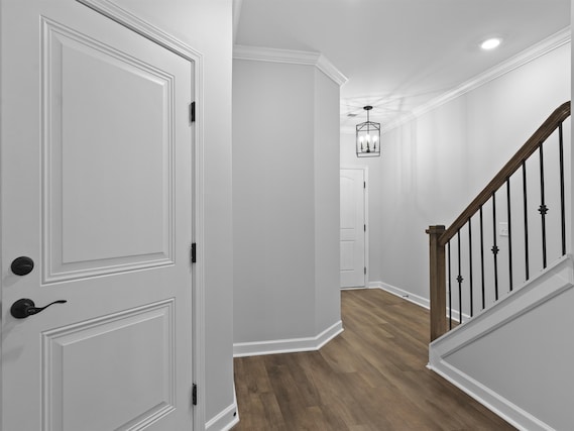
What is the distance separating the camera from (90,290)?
140 cm

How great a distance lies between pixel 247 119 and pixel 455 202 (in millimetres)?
2636

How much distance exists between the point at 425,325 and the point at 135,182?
11.5 feet

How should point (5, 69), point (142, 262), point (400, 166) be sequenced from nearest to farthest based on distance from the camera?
point (5, 69)
point (142, 262)
point (400, 166)

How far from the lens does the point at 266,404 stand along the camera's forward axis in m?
2.34

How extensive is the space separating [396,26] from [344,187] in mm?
3225

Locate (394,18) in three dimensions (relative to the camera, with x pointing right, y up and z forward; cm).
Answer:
(83, 151, 278)

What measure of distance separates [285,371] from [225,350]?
939 millimetres

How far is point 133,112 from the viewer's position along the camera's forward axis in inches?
61.3

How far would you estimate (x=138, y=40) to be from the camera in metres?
1.58

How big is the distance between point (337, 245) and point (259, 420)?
194cm

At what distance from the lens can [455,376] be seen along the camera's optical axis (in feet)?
8.40

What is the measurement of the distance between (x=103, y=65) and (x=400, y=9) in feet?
7.16

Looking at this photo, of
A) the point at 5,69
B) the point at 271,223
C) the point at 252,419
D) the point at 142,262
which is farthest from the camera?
the point at 271,223

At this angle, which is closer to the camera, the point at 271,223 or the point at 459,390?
the point at 459,390

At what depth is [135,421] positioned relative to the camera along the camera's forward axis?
1576mm

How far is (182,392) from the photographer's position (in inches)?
70.0

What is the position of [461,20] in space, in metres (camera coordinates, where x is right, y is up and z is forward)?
(1.35, 1.50, 2.79)

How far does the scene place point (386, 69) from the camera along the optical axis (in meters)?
3.73

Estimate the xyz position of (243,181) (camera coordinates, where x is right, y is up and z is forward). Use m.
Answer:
(-0.38, 0.30, 3.20)

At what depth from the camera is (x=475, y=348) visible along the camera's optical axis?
2378mm

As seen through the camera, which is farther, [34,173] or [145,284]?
[145,284]

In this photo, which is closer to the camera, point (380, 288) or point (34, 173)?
point (34, 173)
